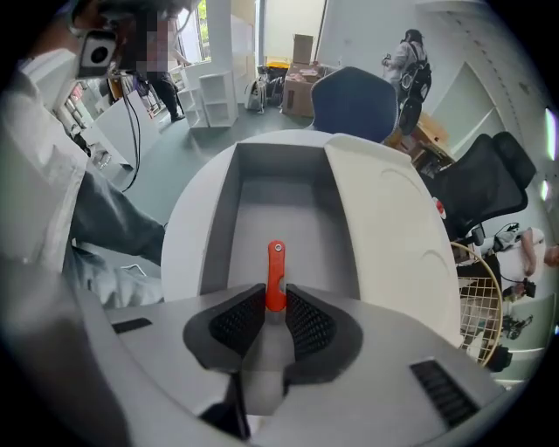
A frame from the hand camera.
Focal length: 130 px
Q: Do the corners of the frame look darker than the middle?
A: Yes, heavy dark vignetting
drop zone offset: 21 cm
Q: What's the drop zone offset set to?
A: 21 cm
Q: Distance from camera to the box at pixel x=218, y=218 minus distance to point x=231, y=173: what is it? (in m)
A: -0.026m
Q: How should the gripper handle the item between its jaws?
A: Grip it firmly by the sides and lift straight up
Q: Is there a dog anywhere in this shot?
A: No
